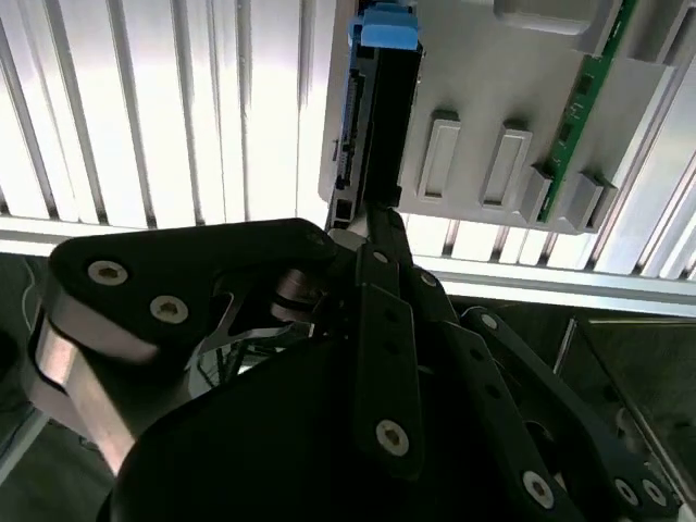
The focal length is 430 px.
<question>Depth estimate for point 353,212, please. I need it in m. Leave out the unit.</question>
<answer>0.16</answer>
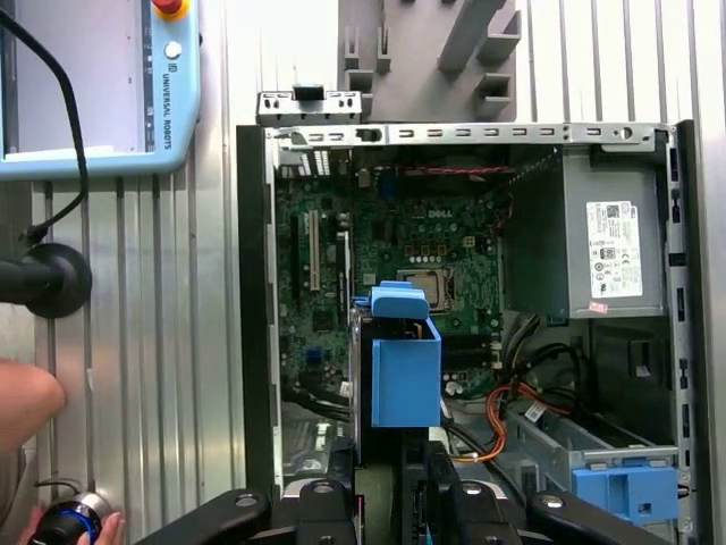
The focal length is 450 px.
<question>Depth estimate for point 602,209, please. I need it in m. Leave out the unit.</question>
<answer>0.36</answer>
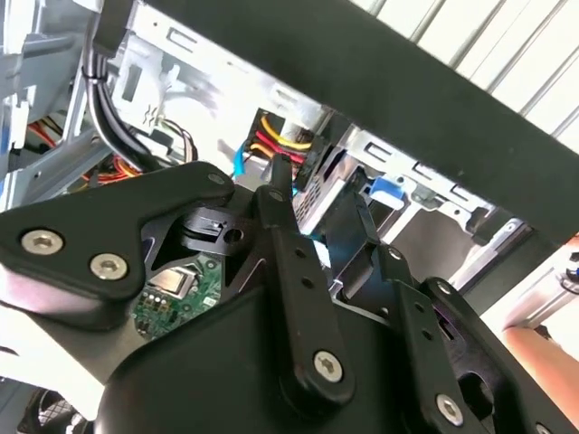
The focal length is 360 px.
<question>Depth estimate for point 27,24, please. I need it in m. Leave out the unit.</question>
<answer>0.14</answer>
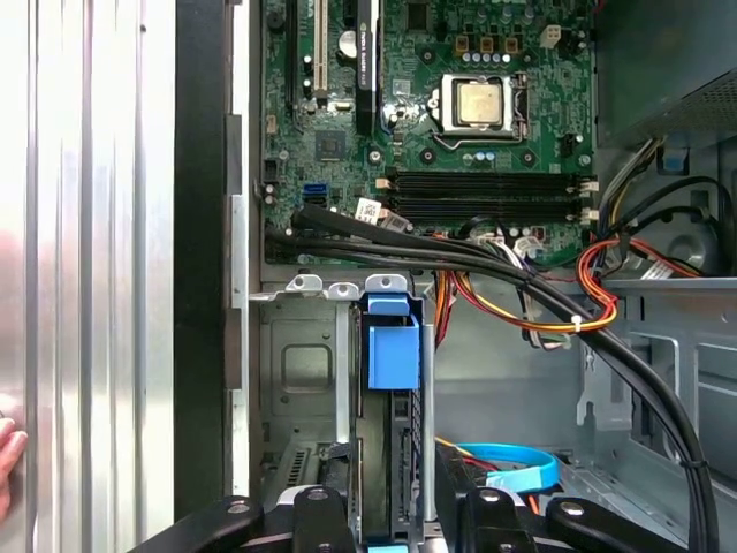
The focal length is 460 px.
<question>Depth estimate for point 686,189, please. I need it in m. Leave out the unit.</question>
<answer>0.35</answer>
